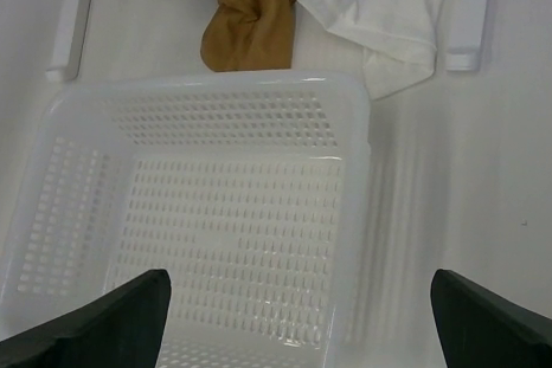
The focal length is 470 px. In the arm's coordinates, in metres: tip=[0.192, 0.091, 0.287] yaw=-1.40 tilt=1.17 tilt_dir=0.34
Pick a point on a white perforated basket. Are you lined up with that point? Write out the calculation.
White perforated basket: at (224, 180)
Going straight down, the gripper lands at: (422, 317)
Error right in the picture ≈ -0.197 m
Error up in the picture ≈ 0.148 m
Picture right, in the arm's axes = (cos(yaw), sin(yaw)) = (cos(-1.40), sin(-1.40)) = (0.170, -0.985)
Picture up, in the arm's axes = (-sin(yaw), cos(yaw)) = (0.985, 0.170)
Move = error right × picture right + error up × picture up = -0.197 × (0.170, -0.985) + 0.148 × (0.985, 0.170) = (0.112, 0.219) m
Target = tip + move = (0.192, 0.091) + (0.112, 0.219) = (0.304, 0.310) m
Distance to move = √(0.112² + 0.219²) = 0.246 m
Lined up (within 0.02 m)? 0.246 ≥ 0.02, so no
